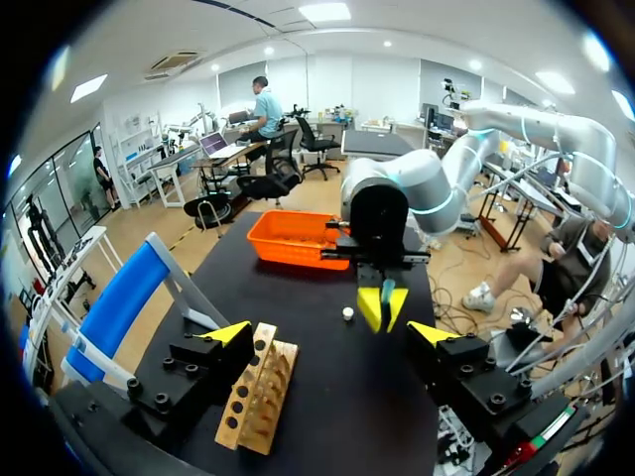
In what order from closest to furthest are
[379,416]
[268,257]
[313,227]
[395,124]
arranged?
[379,416]
[268,257]
[313,227]
[395,124]

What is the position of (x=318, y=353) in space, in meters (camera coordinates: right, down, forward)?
(-0.019, 0.218, 0.398)

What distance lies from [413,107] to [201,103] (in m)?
4.27

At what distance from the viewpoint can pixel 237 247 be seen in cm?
65.5

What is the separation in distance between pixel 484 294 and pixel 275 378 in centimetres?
157.2

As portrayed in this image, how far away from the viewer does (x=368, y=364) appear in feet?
1.23

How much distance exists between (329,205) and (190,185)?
2.81 meters

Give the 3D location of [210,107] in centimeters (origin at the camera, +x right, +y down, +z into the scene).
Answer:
(-324.8, -390.5, 419.3)

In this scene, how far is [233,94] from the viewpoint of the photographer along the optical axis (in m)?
4.14

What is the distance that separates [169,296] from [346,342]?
1.71 m

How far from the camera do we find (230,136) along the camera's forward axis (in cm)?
403.0

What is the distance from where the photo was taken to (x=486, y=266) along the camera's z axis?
5.297 feet

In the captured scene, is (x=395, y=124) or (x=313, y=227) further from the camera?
(x=395, y=124)

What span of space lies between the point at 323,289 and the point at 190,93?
19.613 feet

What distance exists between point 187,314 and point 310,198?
2.22m

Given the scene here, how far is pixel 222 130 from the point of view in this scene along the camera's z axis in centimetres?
238.6

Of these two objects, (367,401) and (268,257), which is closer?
(367,401)

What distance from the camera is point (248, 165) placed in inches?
92.93

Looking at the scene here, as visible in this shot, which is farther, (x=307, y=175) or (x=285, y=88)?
(x=285, y=88)

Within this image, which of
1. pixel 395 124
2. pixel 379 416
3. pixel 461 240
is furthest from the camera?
pixel 395 124

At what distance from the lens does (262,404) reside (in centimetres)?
25.3

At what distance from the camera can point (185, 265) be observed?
5.486 feet

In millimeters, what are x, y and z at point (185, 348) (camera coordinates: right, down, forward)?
(-55, 39, 60)
